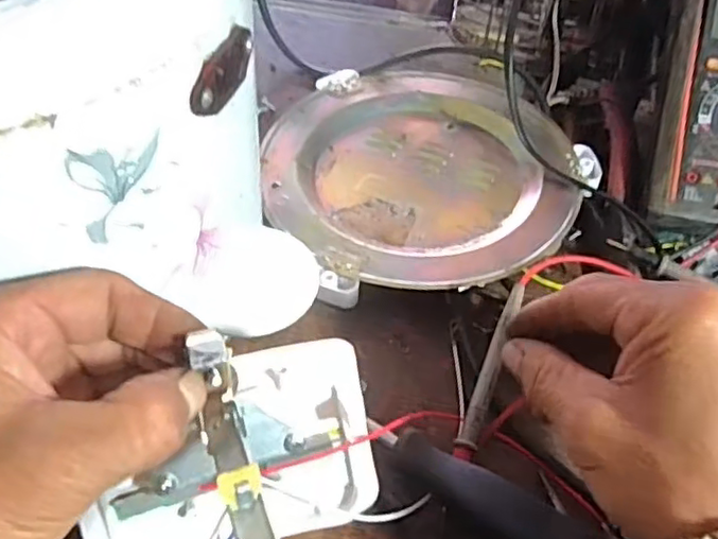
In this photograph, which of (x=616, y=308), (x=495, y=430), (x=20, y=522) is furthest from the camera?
(x=495, y=430)

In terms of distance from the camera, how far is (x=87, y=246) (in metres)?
0.239

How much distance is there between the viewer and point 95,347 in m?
0.237

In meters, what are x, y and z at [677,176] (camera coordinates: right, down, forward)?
(0.199, -0.058, 0.406)

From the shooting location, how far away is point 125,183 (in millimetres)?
233

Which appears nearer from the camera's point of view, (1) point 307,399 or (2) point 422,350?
(1) point 307,399

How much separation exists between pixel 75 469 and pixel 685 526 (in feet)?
0.574

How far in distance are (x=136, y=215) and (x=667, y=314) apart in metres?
0.189

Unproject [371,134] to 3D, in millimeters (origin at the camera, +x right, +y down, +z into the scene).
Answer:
(9, -96, 470)

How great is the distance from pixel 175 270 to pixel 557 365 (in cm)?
16.1

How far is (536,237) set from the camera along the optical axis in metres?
0.393

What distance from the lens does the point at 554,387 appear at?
0.800 ft

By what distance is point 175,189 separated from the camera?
0.258 meters

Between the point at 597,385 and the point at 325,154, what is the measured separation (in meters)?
0.275

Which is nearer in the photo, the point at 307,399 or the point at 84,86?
the point at 84,86

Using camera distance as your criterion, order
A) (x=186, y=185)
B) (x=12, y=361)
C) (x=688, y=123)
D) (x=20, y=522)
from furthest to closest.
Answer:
(x=688, y=123) > (x=186, y=185) > (x=12, y=361) > (x=20, y=522)

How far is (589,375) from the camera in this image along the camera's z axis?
0.239m

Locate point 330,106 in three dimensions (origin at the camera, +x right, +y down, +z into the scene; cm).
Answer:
(-2.1, -11.8, 48.2)

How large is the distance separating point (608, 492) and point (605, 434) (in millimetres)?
19

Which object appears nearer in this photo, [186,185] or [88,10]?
[88,10]

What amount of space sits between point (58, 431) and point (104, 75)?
10.5cm

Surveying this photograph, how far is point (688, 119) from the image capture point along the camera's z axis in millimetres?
409

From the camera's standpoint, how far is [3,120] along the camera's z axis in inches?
7.47
